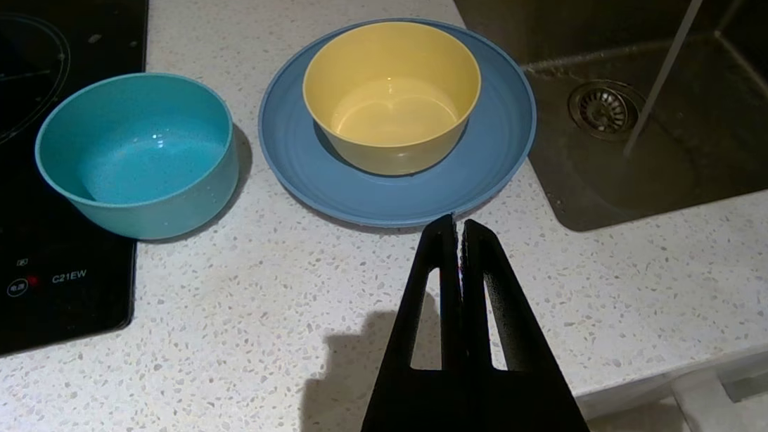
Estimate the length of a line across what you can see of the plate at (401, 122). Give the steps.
Physical span ~ 20.1 cm
Edges: (259, 122), (535, 122)
Apparent span = 535 - 259 = 276 px
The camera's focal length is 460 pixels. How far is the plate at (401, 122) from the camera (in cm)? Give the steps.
Depth = focal length * physical span / apparent span = 460 * 20.1 / 276 = 33.5 cm
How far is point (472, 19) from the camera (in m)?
0.615
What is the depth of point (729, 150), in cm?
60.8
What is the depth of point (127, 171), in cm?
33.6
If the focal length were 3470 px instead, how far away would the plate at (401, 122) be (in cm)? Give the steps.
Depth = focal length * physical span / apparent span = 3470 * 20.1 / 276 = 252.7 cm
